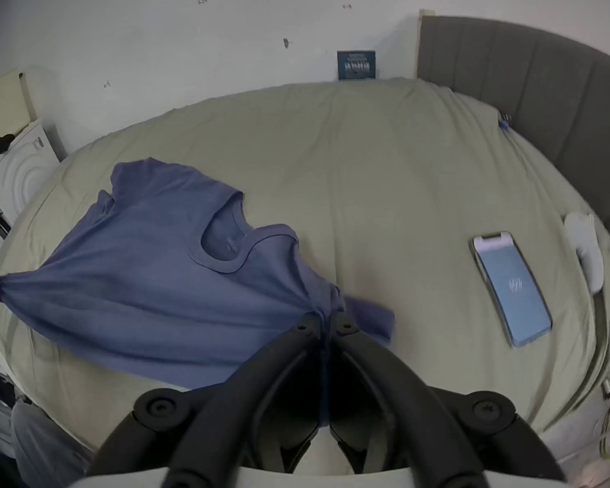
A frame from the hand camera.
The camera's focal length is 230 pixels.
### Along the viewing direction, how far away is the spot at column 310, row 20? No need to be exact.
66cm

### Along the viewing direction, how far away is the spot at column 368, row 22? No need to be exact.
65cm

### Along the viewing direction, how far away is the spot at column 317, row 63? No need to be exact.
82cm

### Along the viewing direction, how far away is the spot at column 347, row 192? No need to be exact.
31cm

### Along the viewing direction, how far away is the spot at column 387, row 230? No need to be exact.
27cm

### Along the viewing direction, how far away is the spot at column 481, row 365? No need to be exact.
16cm

